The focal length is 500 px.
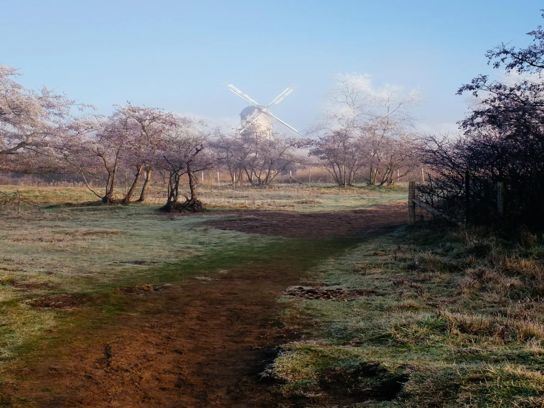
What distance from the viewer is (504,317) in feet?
16.9

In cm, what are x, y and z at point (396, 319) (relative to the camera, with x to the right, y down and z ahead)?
(123, 115, 501)

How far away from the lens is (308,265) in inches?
374

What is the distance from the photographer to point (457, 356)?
372cm

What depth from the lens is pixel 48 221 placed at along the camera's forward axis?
1649 centimetres

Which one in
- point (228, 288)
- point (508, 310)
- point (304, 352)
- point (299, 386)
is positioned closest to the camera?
point (299, 386)

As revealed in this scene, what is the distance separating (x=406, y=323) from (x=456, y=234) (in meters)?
6.88

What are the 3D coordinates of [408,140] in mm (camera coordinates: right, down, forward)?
(12309, -5709, 45617)

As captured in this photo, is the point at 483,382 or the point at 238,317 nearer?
the point at 483,382

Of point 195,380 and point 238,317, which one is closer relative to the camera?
point 195,380

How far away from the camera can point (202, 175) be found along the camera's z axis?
52.3m

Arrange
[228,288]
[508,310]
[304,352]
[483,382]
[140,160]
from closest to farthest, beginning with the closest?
[483,382]
[304,352]
[508,310]
[228,288]
[140,160]

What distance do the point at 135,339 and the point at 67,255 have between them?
5490 mm

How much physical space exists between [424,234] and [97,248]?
768cm

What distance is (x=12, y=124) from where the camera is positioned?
2466 cm

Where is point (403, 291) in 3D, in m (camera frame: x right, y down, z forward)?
(1.78, 1.18, 6.79)

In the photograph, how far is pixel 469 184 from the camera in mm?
12268

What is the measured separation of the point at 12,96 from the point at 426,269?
2275 centimetres

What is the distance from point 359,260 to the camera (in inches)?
390

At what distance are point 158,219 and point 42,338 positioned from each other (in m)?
13.8

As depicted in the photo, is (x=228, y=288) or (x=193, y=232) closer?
(x=228, y=288)

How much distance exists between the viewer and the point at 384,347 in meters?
4.25

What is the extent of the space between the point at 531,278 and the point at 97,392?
6233 millimetres
